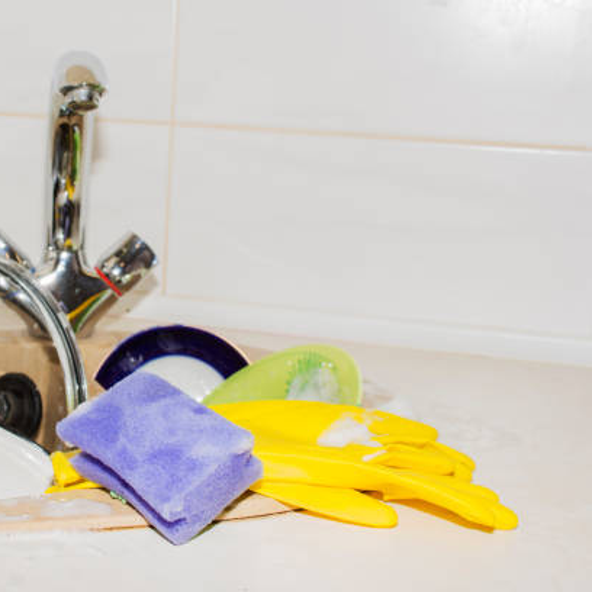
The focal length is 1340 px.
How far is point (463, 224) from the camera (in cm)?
124.6
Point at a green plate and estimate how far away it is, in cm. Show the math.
Pixel: (295, 377)
Edge pixels: (203, 399), (360, 372)
Apparent span = √((360 - 203)² + (399 - 372)²) = 159 px
Physical span ≈ 12.8 cm
Depth = focal length × physical span / apparent span = 1340 × 12.8 / 159 = 107.9 cm
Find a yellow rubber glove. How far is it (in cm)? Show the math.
Pixel: (360, 462)
Edge pixels: (212, 407), (514, 514)
Apparent span = √((514 - 212)² + (514 - 407)²) = 320 px
Physical span ≈ 21.5 cm
Depth = focal length × physical span / apparent span = 1340 × 21.5 / 320 = 90.0 cm
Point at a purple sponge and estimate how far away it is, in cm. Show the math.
Pixel: (161, 453)
Edge pixels: (74, 411), (243, 492)
Apparent span = √((243 - 74)² + (492 - 411)²) = 187 px
Physical span ≈ 11.7 cm
Depth = focal length × physical span / apparent span = 1340 × 11.7 / 187 = 83.8 cm
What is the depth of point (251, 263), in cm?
130.2
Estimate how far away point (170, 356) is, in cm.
117.5
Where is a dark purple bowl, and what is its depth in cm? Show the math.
Pixel: (169, 347)
Edge pixels: (105, 359), (235, 347)
Apparent span = √((235 - 105)² + (359 - 347)²) = 131 px
Physical span ≈ 11.4 cm
Depth = focal length × physical span / apparent span = 1340 × 11.4 / 131 = 116.6 cm
